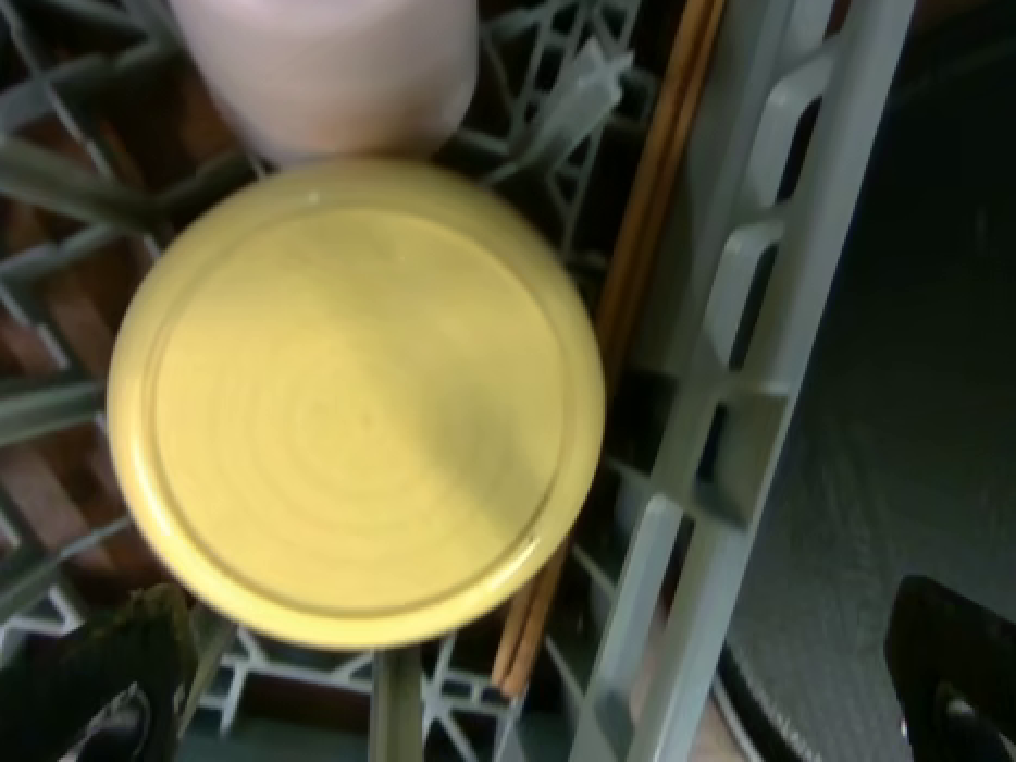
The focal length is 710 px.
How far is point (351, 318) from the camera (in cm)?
13.5
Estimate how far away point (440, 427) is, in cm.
14.0
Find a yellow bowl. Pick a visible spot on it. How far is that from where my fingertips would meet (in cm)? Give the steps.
Where the fingertips would meet: at (538, 622), depth ≈ 9.5 cm
Yellow bowl: at (357, 371), depth ≈ 13.6 cm
Forward = object depth − fingertip depth = 13.6 − 9.5 = 4.1 cm
Right of the fingertips ≈ -3.5 cm
Down from the fingertips ≈ -3.4 cm
Distance = √(forward² + right² + down²) = √(4.1² + (-3.5)² + (-3.4)²) = 6.4 cm
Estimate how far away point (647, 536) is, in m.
0.187
